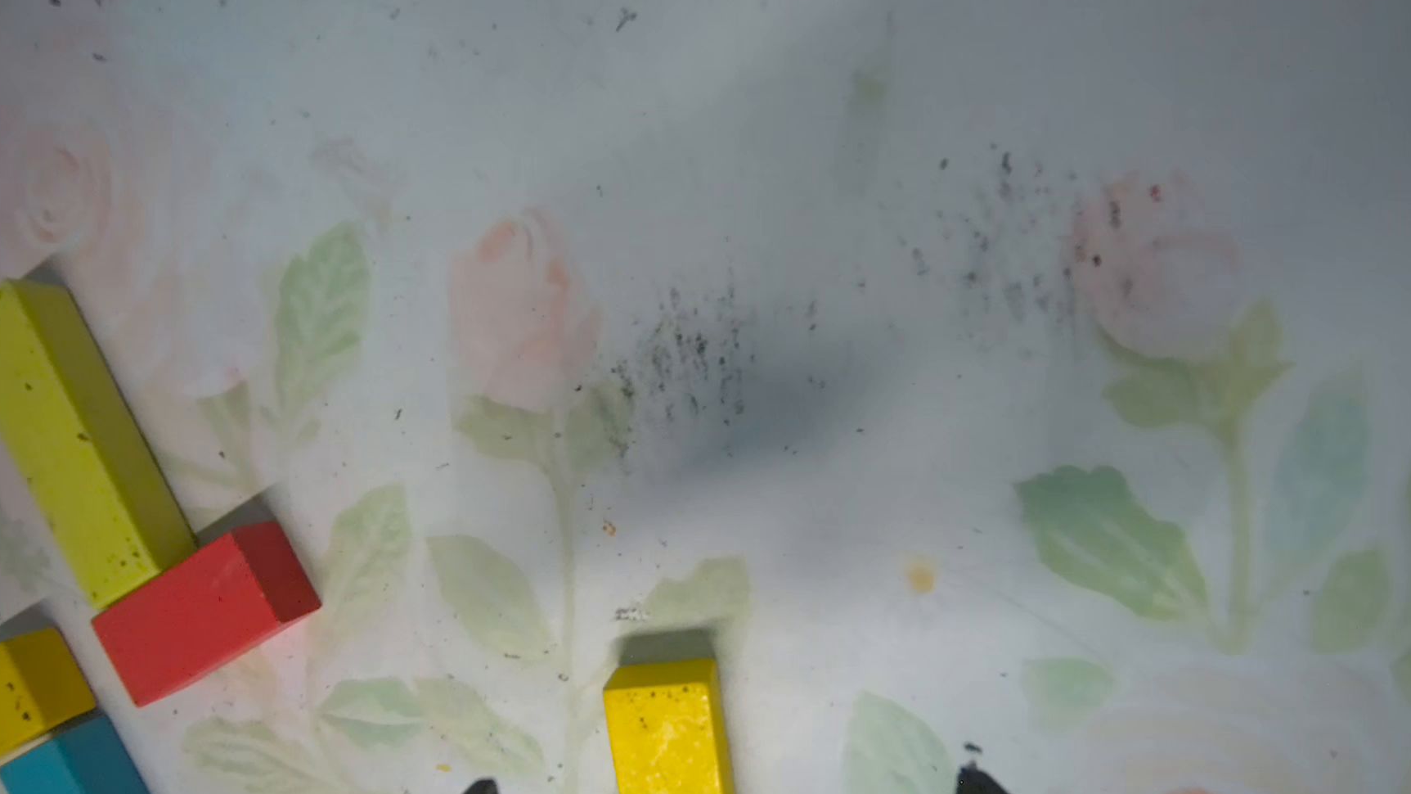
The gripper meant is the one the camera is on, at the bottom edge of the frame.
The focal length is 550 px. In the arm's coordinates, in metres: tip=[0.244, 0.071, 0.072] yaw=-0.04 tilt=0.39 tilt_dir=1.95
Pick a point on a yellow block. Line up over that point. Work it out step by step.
Yellow block: at (661, 701)
Spot straight below the gripper: (748, 643)
Error right in the picture ~ -0.022 m
Error up in the picture ~ -0.010 m
Picture right, in the arm's axes = (cos(yaw), sin(yaw)) = (cos(-0.04), sin(-0.04)) = (0.999, -0.040)
Picture up, in the arm's axes = (-sin(yaw), cos(yaw)) = (0.040, 0.999)
Move = error right * picture right + error up * picture up = -0.022 * (0.999, -0.040) + (-0.010) * (0.040, 0.999) = (-0.022, -0.009) m
New position = tip + move = (0.244, 0.071) + (-0.022, -0.009) = (0.222, 0.062) m
Length of the move = sqrt((-0.022)**2 + (-0.009)**2) = 0.024 m
Lined up already (within 0.02 m)? 0.024 >= 0.02, so no
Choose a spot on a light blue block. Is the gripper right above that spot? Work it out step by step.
Light blue block: at (78, 790)
Spot straight below the gripper: (748, 643)
Error right in the picture ~ -0.215 m
Error up in the picture ~ -0.053 m
Picture right, in the arm's axes = (cos(yaw), sin(yaw)) = (cos(-0.04), sin(-0.04)) = (0.999, -0.040)
Picture up, in the arm's axes = (-sin(yaw), cos(yaw)) = (0.040, 0.999)
Move = error right * picture right + error up * picture up = -0.215 * (0.999, -0.040) + (-0.053) * (0.040, 0.999) = (-0.217, -0.044) m
New position = tip + move = (0.244, 0.071) + (-0.217, -0.044) = (0.027, 0.027) m
Length of the move = sqrt((-0.217)**2 + (-0.044)**2) = 0.221 m
Lined up (within 0.02 m)? 0.221 >= 0.02, so no
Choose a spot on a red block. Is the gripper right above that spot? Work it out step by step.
Red block: at (208, 610)
Spot straight below the gripper: (748, 643)
Error right in the picture ~ -0.157 m
Error up in the picture ~ 0.007 m
Picture right, in the arm's axes = (cos(yaw), sin(yaw)) = (cos(-0.04), sin(-0.04)) = (0.999, -0.040)
Picture up, in the arm's axes = (-sin(yaw), cos(yaw)) = (0.040, 0.999)
Move = error right * picture right + error up * picture up = -0.157 * (0.999, -0.040) + 0.007 * (0.040, 0.999) = (-0.157, 0.013) m
New position = tip + move = (0.244, 0.071) + (-0.157, 0.013) = (0.087, 0.084) m
Length of the move = sqrt((-0.157)**2 + 0.013**2) = 0.158 m
Lined up (within 0.02 m)? 0.158 >= 0.02, so no
